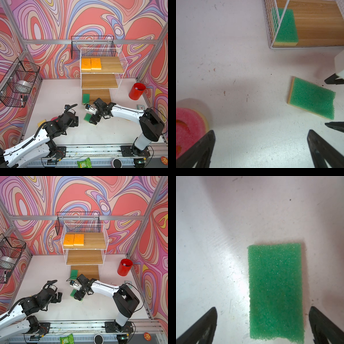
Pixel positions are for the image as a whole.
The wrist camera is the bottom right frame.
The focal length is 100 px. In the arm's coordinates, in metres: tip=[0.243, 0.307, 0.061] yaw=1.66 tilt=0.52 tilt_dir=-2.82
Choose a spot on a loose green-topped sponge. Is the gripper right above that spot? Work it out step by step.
Loose green-topped sponge: at (276, 290)
Going straight down, the gripper lands at: (267, 295)
Error right in the picture ≈ 0.013 m
Error up in the picture ≈ 0.007 m
Picture right, in the arm's axes = (cos(yaw), sin(yaw)) = (cos(1.66), sin(1.66)) = (-0.089, 0.996)
Picture up, in the arm's axes = (-sin(yaw), cos(yaw)) = (-0.996, -0.089)
Move = error right * picture right + error up * picture up = 0.013 * (-0.089, 0.996) + 0.007 * (-0.996, -0.089) = (-0.008, 0.012) m
Goal = tip + move = (0.243, 0.307) + (-0.008, 0.012) = (0.235, 0.319) m
Distance to move = sqrt((-0.008)^2 + 0.012^2) = 0.014 m
Lined up (within 0.02 m)? 0.014 < 0.02, so yes
